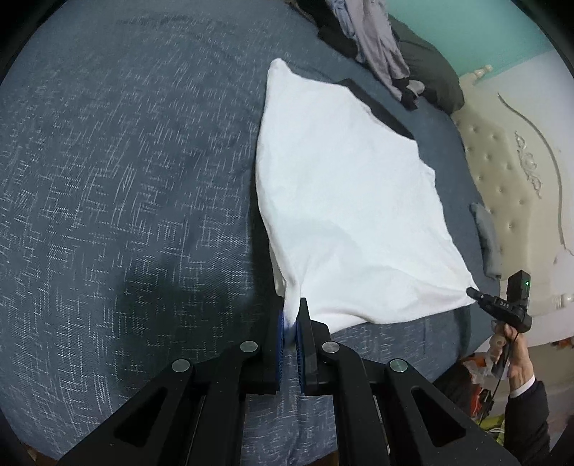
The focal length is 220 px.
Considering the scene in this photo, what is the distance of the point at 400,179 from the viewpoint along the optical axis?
0.330m

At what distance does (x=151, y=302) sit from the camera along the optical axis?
0.419ft

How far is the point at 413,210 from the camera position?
0.334 meters

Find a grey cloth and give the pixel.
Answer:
(485, 236)

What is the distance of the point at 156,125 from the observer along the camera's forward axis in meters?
0.149

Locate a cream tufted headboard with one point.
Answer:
(502, 172)

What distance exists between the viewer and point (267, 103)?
0.216m

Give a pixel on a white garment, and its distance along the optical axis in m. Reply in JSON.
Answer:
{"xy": [344, 200], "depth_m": 0.244}

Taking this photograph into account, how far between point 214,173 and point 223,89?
113mm

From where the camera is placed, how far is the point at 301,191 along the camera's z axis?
21.5 centimetres

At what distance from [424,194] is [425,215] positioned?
5.5 centimetres

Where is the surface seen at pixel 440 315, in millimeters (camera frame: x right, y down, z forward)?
(294, 135, 331)

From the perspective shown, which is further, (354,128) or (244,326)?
(354,128)

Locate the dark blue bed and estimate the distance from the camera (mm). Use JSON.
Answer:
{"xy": [125, 179], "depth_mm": 130}

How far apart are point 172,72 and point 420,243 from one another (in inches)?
16.69

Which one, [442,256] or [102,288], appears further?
[442,256]

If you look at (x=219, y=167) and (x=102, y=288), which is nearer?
(x=102, y=288)

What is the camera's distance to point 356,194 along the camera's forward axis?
258 millimetres

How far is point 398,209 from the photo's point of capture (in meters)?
0.306

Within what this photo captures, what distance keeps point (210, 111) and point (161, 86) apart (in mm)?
65

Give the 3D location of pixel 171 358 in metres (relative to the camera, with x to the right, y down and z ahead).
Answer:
(-0.081, 0.080, 0.124)
